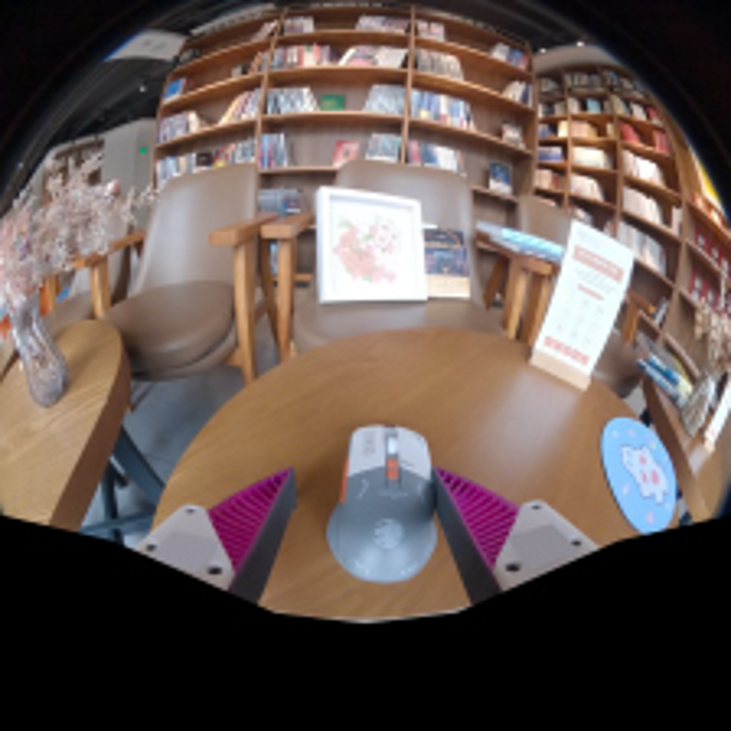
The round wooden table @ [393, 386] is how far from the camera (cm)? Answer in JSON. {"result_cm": 30.0}
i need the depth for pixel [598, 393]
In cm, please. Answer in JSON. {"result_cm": 31.9}
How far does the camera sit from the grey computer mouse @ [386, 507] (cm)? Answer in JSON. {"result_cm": 12.0}
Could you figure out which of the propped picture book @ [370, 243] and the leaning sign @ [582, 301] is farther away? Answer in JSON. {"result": "propped picture book"}
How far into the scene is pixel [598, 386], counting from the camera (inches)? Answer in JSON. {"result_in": 13.1}
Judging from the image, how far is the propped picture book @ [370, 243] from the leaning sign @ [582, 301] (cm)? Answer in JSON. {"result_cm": 52.1}
